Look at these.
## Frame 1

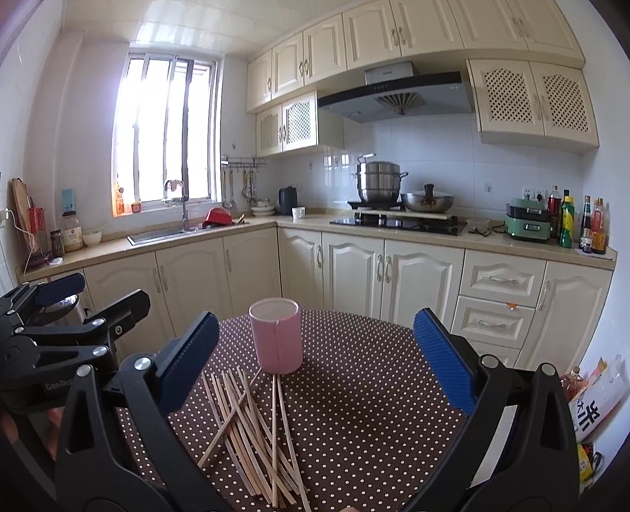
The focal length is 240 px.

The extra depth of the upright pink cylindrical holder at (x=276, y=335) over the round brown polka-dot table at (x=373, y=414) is 0.08 m.
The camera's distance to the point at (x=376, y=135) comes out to 1.83 m.
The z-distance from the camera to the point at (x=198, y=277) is 1.41 m.
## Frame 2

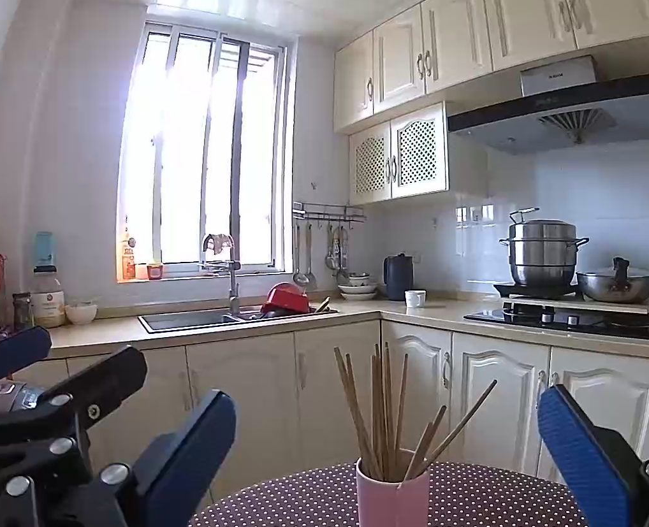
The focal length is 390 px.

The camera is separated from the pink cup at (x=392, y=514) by 0.37 m.
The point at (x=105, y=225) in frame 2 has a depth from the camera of 1.72 m.
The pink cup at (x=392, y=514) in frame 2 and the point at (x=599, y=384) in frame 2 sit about 0.99 m from each other.
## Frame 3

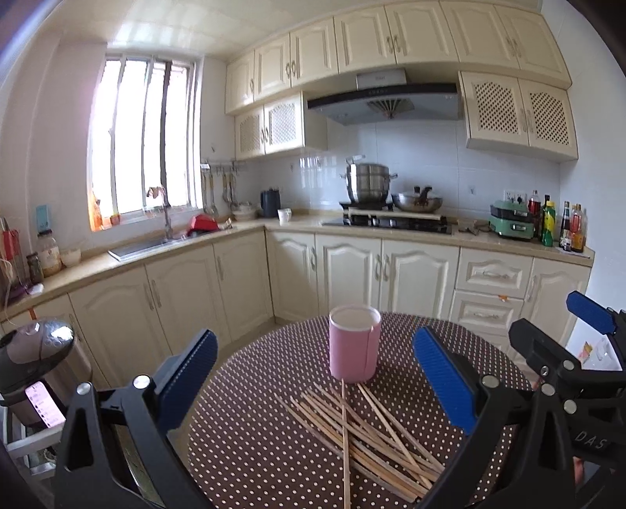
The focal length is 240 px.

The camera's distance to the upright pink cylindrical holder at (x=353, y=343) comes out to 0.36 m.
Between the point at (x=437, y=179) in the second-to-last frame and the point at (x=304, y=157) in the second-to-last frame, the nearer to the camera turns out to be the point at (x=437, y=179) in the second-to-last frame.
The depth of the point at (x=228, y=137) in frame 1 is 2.06 m.
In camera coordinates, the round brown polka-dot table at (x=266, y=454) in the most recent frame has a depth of 0.24 m.
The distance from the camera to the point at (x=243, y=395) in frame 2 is 1.50 m.
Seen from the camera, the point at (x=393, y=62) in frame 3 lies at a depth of 1.13 m.
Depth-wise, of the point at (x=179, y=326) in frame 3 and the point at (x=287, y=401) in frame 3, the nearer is the point at (x=287, y=401) in frame 3.
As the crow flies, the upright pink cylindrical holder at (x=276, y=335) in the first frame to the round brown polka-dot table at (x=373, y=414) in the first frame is 0.20 m.
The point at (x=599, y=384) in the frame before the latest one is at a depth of 0.97 m.
